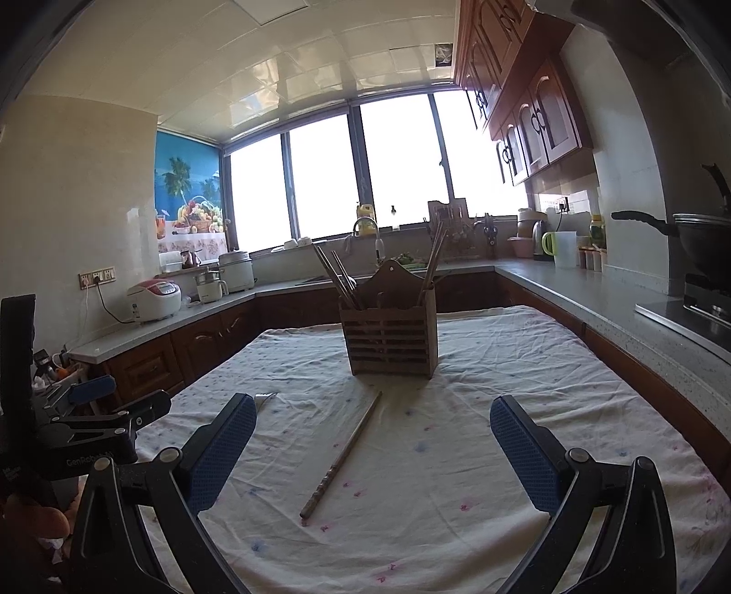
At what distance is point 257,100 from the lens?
1621mm

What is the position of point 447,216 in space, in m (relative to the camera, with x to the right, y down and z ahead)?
(0.487, -0.623, 1.686)

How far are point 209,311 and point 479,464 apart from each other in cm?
141.8

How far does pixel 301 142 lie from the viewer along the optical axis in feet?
6.940

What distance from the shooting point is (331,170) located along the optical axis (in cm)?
213.6

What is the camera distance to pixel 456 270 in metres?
1.397

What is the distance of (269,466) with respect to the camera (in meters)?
0.265

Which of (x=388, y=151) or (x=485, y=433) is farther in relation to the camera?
(x=388, y=151)

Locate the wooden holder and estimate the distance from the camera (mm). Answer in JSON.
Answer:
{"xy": [389, 341], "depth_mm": 443}

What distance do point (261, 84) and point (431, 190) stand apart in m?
1.553

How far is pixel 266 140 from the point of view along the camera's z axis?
7.015 feet

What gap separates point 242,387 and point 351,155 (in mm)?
2150

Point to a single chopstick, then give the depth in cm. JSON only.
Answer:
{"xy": [344, 457], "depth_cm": 27.3}

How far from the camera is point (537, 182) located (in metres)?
1.326

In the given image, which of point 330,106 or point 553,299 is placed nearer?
point 553,299

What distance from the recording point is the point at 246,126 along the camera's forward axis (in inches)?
79.78

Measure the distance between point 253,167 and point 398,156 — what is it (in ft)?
4.445

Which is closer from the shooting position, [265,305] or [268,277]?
[265,305]

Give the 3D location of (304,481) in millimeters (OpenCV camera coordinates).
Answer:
(-67, 169, 242)
